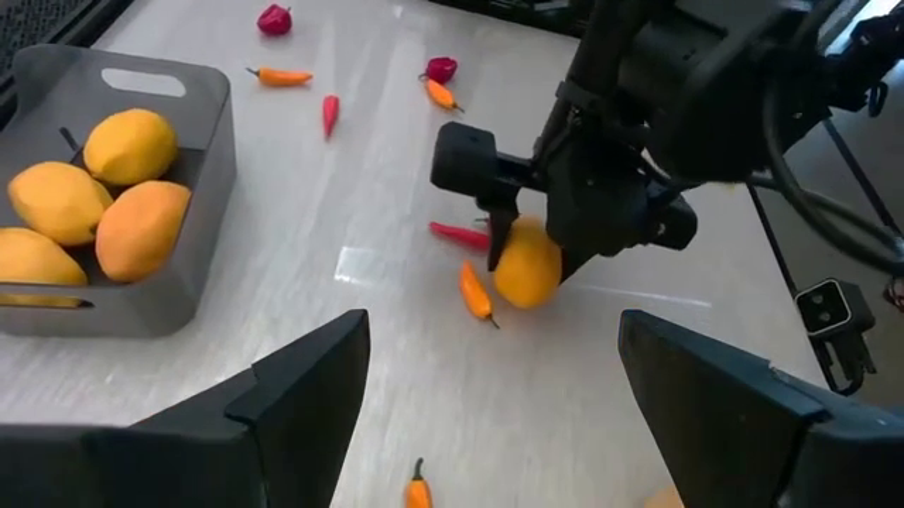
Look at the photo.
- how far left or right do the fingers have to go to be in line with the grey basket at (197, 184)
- left 0.175 meters
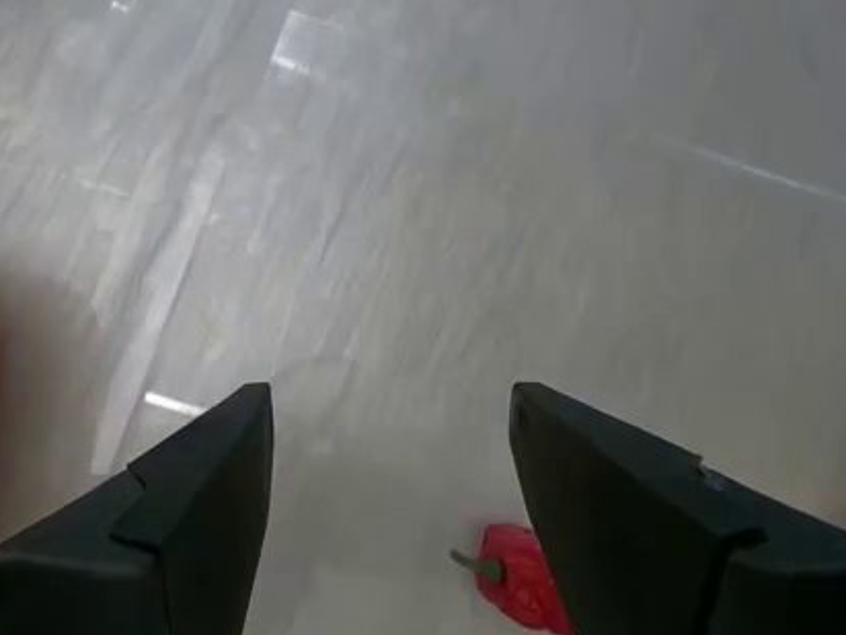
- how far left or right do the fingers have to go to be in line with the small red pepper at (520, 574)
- right 0.038 meters
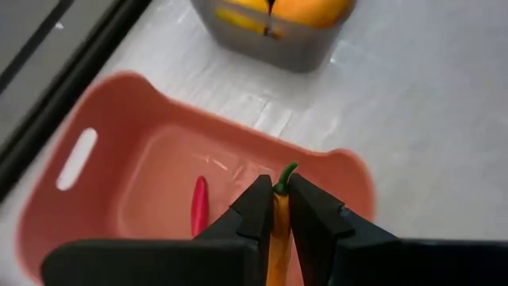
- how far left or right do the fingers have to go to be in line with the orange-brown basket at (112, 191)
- left 0.138 meters
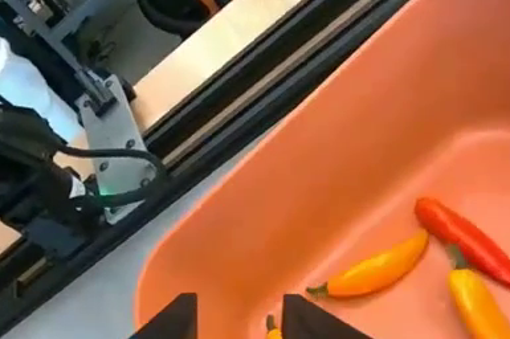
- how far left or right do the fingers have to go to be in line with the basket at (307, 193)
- right 0.041 meters
